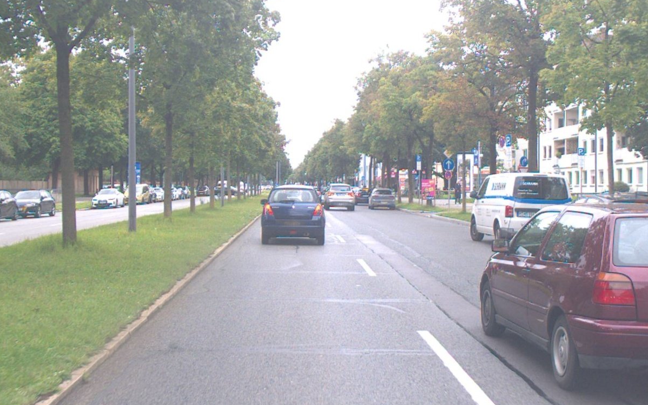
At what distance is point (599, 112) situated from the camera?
76.3ft

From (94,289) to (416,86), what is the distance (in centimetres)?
4547

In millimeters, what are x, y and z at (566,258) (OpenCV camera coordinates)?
(1949, 427, 7034)

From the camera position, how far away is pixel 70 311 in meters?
8.93

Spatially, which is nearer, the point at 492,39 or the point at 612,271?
the point at 612,271

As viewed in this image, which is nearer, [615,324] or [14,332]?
[615,324]

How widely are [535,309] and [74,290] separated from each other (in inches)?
232

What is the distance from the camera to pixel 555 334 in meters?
7.10

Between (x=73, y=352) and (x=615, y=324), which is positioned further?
(x=73, y=352)

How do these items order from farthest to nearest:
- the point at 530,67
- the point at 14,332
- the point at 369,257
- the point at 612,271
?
the point at 530,67 → the point at 369,257 → the point at 14,332 → the point at 612,271

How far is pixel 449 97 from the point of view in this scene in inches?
1502

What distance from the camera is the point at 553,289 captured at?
23.4ft

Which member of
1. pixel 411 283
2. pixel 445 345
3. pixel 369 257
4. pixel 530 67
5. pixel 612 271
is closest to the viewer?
pixel 612 271

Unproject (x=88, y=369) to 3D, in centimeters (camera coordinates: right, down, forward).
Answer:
(-185, 125, 690)

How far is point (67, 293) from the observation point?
1054 cm

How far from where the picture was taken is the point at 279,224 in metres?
21.9

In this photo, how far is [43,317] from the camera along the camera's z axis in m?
8.56

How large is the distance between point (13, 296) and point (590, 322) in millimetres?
6908

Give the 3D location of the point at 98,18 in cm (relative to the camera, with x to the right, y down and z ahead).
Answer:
(-395, -308, 1522)

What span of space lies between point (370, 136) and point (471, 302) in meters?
57.9

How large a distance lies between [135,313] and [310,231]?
1259 cm

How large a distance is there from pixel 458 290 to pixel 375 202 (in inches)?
1865

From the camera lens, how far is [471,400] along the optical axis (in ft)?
20.8
